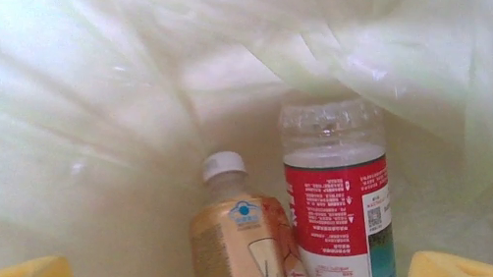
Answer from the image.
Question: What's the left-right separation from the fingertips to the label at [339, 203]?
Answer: right: 6.0 cm

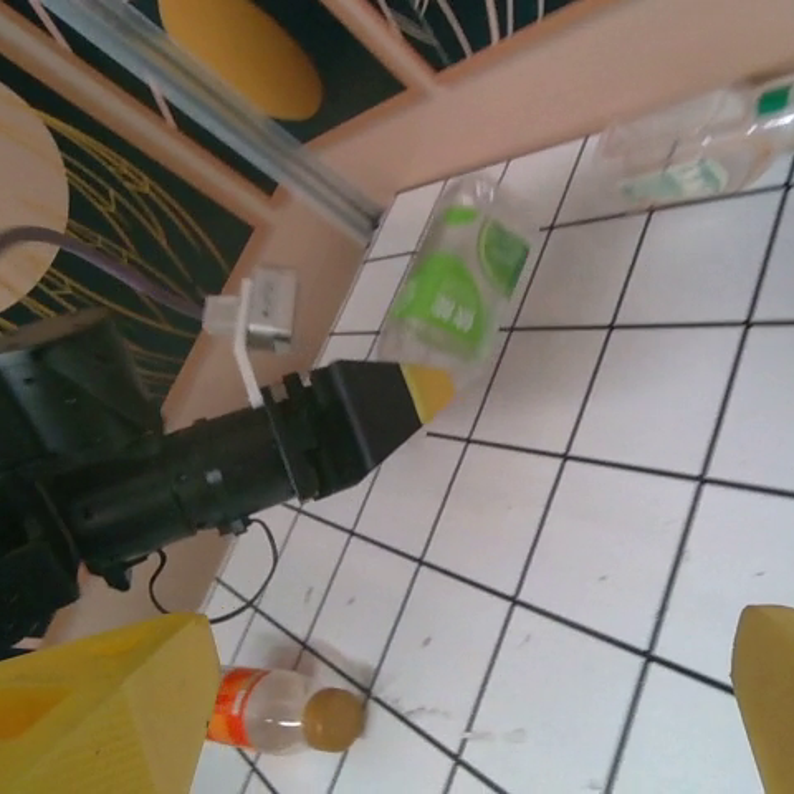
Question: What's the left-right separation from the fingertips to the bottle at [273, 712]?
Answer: left: 13.6 cm

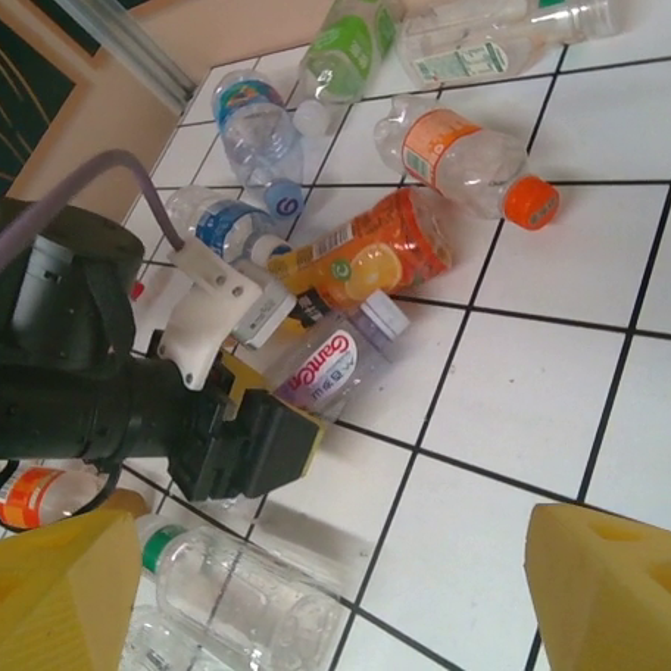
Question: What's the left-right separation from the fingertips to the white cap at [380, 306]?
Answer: right: 3.7 cm

